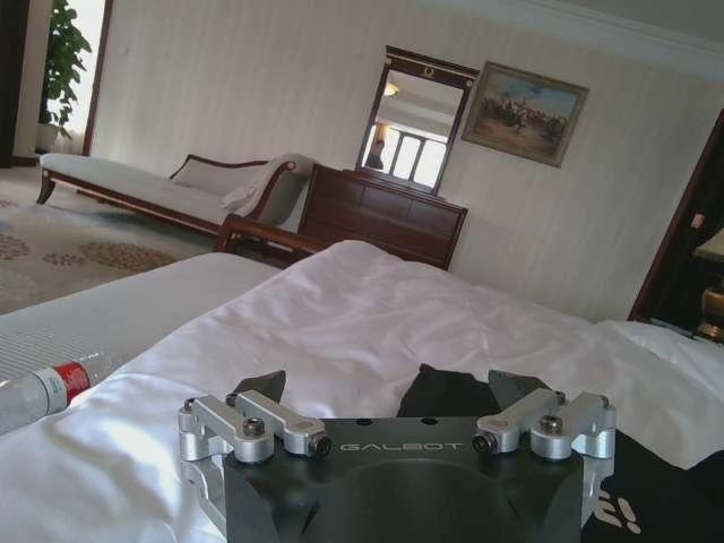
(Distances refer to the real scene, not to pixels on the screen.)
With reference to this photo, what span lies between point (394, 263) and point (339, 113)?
237.1cm

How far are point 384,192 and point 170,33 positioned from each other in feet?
7.412

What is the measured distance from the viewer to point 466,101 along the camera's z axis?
3414 millimetres

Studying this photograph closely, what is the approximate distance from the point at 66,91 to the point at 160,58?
1.706 meters

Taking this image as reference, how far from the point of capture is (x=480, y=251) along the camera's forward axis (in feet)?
11.915

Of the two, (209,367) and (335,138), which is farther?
(335,138)

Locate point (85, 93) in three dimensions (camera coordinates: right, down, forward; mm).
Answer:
(-2788, -1853, 4433)

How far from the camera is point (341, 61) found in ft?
11.463

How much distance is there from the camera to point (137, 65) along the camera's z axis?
369.3 centimetres

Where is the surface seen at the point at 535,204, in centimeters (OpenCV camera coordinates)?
(136.2, -58.2, 351.2)

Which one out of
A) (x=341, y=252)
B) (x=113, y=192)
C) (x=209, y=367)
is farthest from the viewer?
(x=113, y=192)

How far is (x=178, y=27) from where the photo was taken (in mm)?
3599

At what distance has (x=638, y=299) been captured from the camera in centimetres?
346.1

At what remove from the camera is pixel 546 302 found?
11.954 ft

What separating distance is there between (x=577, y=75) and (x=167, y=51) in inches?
127.91

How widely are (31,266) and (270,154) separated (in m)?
2.000

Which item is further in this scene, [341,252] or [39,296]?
[39,296]

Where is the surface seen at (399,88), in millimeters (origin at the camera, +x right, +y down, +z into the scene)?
(283, -1466, 3443)

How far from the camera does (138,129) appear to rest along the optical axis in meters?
3.790

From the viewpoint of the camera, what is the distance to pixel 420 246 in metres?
3.227

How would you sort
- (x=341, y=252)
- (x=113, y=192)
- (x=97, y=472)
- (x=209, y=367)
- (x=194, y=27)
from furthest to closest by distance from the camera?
(x=194, y=27) → (x=113, y=192) → (x=341, y=252) → (x=209, y=367) → (x=97, y=472)

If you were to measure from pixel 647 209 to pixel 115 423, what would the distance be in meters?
3.933
